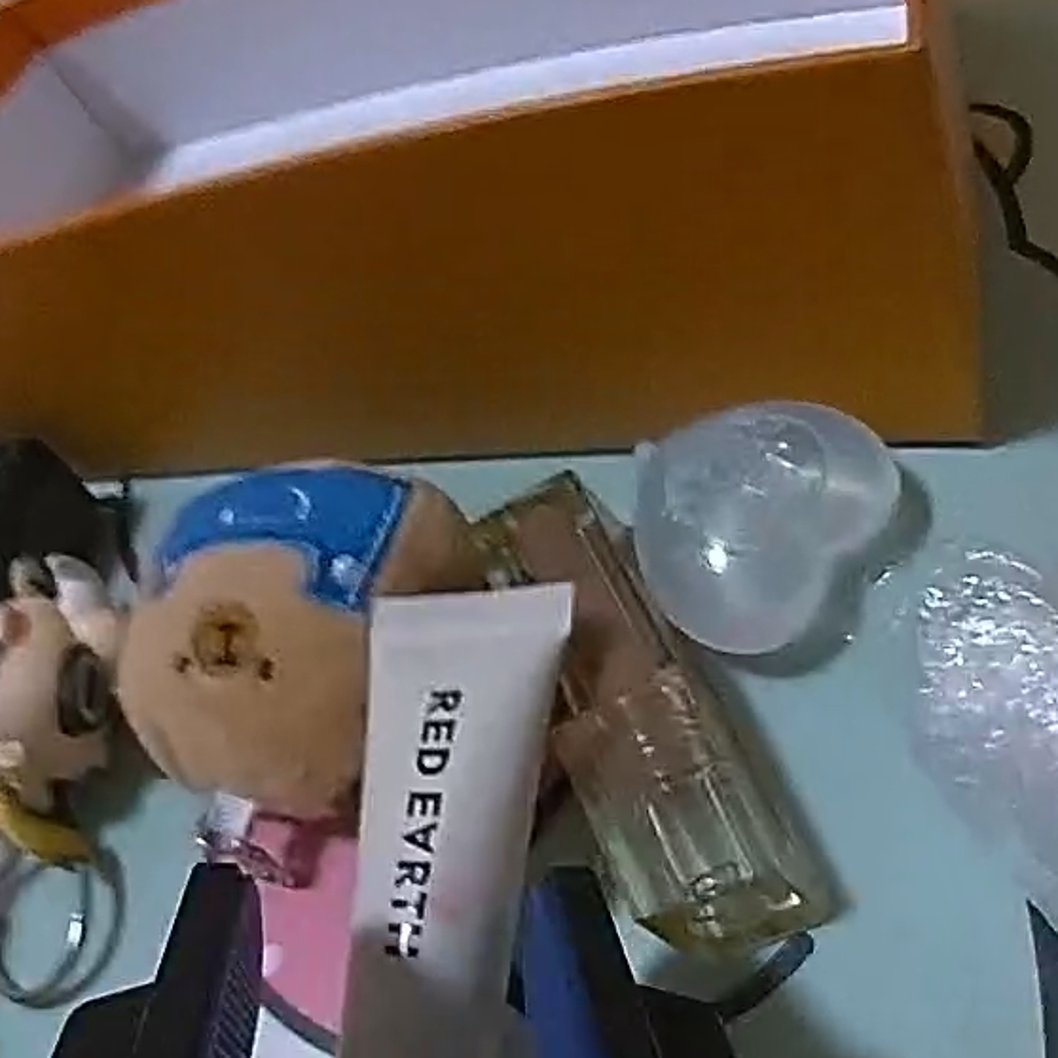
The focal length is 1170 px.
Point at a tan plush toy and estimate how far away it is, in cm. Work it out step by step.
Pixel: (247, 634)
Opposite edges: (186, 784), (378, 470)
Size in the image = sqrt((378 - 186)^2 + (784 - 470)^2) = 368 px
Physical size ≈ 5.5 cm
Distance = focal length * physical size / size in the image = 1170 * 5.5 / 368 = 17.5 cm
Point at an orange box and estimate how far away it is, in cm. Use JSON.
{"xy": [552, 122], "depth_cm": 13.3}
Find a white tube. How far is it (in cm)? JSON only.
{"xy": [457, 668], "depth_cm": 15.3}
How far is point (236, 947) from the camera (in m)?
0.106
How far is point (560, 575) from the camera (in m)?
0.164
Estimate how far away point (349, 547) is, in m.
0.168
